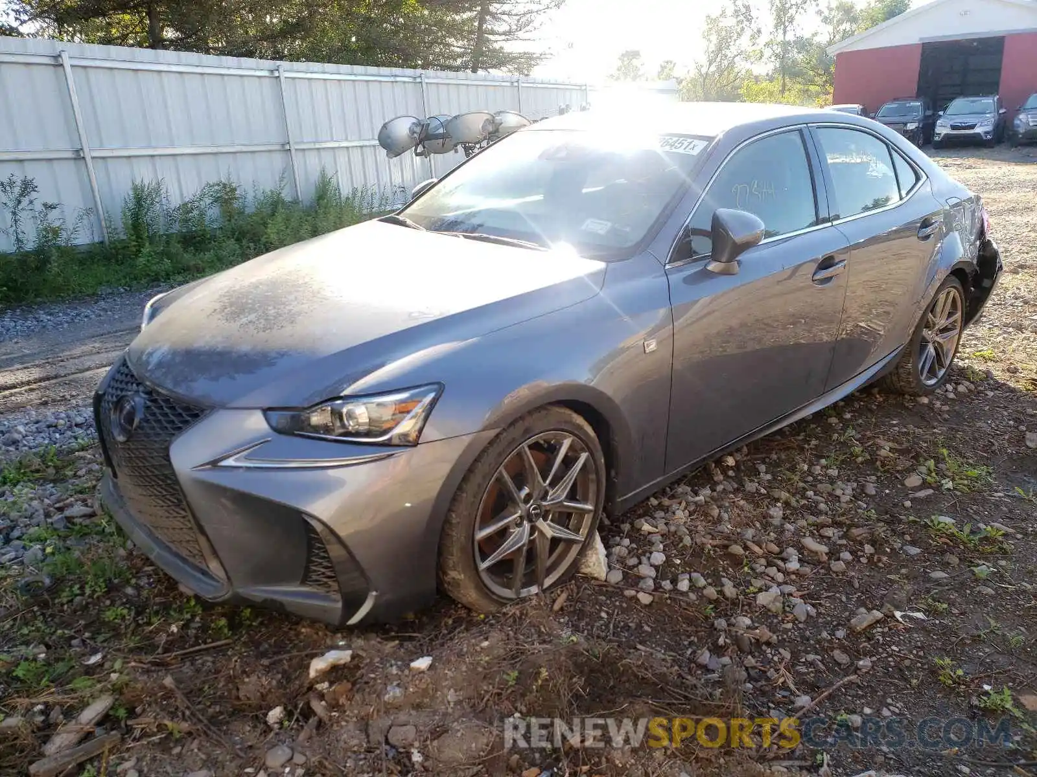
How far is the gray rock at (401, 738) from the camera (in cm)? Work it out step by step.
Edges: (386, 736), (417, 736)
Actual size ≈ 8.4 cm
Size in the image = 417 - 386 = 31 px
Focal length ≈ 790 px
Depth = focal length * actual size / size in the image = 790 * 8.4 / 31 = 214.1 cm
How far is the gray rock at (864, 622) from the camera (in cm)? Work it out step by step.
Edges: (850, 629), (881, 612)
Actual size ≈ 13.1 cm
Size in the image = sqrt((881 - 850)^2 + (629 - 612)^2) = 35 px
Depth = focal length * actual size / size in the image = 790 * 13.1 / 35 = 295.7 cm
